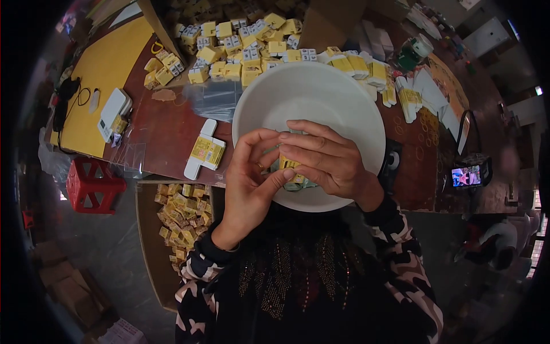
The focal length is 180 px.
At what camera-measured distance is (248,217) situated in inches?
8.26

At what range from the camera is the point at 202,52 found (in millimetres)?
333

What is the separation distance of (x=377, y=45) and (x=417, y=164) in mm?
422

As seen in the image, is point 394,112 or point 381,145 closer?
point 381,145

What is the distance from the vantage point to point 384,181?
40.0 centimetres

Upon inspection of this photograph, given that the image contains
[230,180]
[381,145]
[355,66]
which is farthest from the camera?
[355,66]

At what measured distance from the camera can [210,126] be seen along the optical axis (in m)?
0.398

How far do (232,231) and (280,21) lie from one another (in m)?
0.439

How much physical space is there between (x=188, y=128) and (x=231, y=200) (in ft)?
1.041

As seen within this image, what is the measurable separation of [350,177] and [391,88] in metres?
0.421

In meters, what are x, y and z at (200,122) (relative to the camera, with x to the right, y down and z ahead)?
(-0.223, -0.130, 0.419)

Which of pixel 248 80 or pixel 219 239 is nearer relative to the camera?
pixel 219 239

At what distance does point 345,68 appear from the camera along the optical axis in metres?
0.380

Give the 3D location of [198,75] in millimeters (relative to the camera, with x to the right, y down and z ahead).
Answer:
(-214, -240, 354)

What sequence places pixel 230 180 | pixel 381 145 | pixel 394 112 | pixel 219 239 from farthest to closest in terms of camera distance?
pixel 394 112
pixel 381 145
pixel 219 239
pixel 230 180

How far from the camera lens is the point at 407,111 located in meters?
0.440

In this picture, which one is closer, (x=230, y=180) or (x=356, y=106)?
(x=230, y=180)

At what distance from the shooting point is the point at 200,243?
0.844 ft

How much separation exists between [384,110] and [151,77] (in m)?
0.740

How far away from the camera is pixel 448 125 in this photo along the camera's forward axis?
17.72 inches

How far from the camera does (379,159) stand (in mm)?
343

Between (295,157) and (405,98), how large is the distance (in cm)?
48.7

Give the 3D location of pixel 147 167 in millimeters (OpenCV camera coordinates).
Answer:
(-393, -14, 393)
